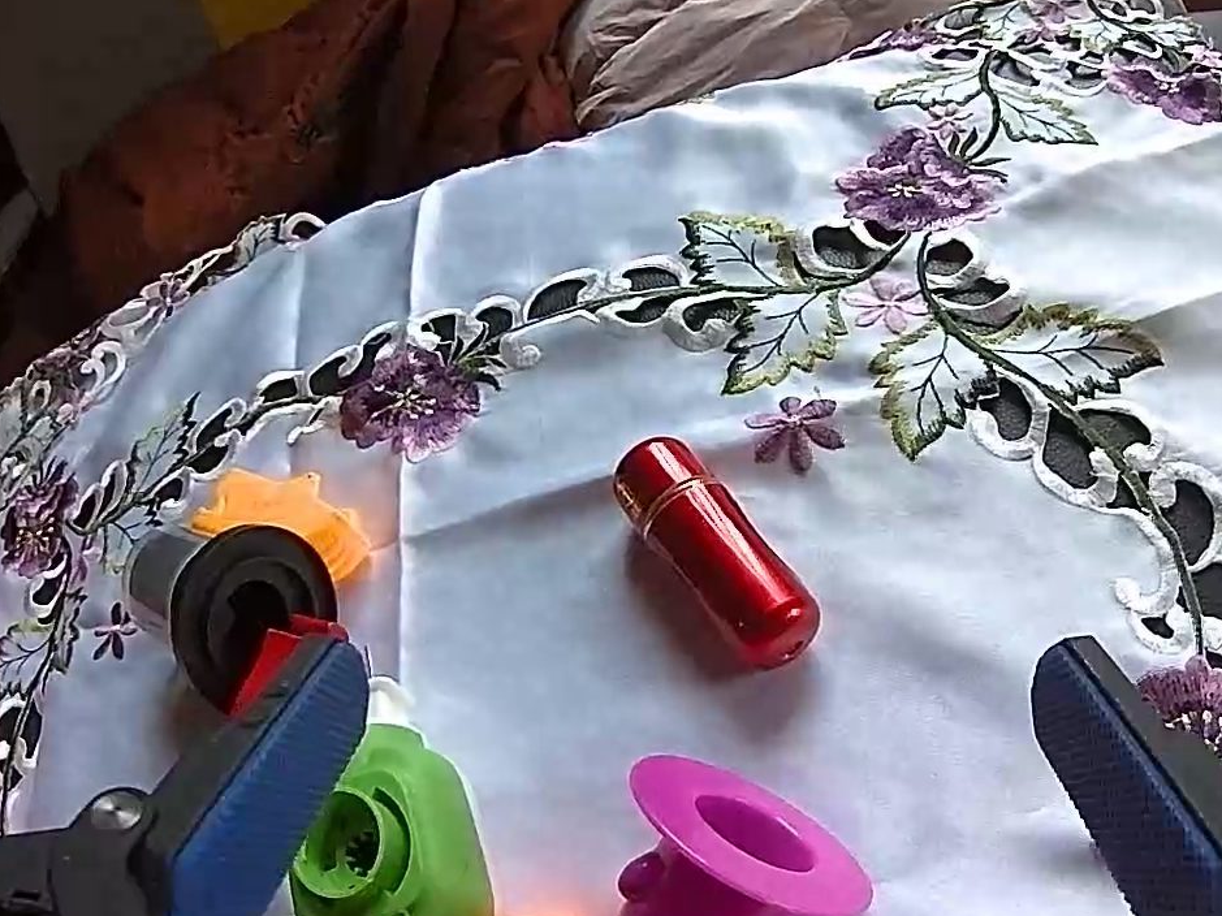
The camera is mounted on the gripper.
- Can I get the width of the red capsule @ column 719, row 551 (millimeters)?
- 23 millimeters
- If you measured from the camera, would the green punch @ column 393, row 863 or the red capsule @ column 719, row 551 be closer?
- The green punch
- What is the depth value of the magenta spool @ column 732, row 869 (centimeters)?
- 12.6 centimeters
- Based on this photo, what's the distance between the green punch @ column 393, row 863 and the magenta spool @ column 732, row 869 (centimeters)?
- 7.8 centimeters
